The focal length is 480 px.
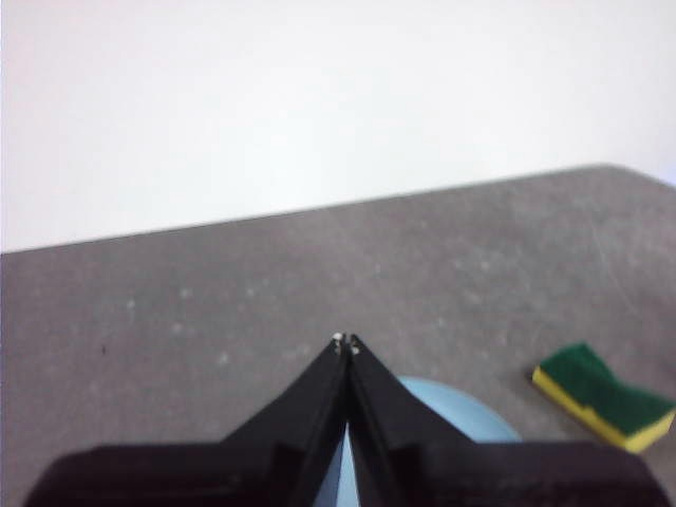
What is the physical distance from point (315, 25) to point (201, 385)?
52.6cm

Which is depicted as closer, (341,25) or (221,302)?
(221,302)

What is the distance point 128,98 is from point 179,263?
23.4 cm

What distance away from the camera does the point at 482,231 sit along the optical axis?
2.615 ft

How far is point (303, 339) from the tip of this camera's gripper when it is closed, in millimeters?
419

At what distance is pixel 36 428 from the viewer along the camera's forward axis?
0.423 m

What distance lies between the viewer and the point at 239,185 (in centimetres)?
77.6

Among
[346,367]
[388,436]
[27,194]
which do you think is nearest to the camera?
[388,436]

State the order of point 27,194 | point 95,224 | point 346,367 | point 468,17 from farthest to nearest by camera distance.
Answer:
point 468,17, point 95,224, point 27,194, point 346,367

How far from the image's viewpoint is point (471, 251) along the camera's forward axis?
28.90 inches

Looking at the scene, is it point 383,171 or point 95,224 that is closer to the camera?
point 95,224

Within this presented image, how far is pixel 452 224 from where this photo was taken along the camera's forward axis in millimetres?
819

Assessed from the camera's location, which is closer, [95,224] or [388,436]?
[388,436]

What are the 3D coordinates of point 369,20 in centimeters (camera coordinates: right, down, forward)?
(3.5, -35.4, 73.0)

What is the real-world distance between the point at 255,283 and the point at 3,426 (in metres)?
0.304

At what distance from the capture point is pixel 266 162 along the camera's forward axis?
77.5 cm

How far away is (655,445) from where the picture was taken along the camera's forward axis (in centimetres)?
43.2

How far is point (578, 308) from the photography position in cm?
61.2

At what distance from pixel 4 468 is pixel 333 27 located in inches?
25.94

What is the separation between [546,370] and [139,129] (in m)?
0.603

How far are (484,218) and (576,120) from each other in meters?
0.349

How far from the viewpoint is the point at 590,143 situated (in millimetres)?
1046

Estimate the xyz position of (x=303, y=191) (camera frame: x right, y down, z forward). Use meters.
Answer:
(-0.073, -0.108, 0.827)

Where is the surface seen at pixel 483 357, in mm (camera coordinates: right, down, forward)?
(150, 113, 525)

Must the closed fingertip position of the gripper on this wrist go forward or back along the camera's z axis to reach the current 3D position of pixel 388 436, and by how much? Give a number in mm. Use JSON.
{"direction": "back", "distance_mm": 53}

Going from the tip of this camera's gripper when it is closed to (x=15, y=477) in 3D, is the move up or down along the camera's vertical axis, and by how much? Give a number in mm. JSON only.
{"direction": "down", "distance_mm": 151}

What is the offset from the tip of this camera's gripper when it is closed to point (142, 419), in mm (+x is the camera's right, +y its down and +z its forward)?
(-184, 123, 303)
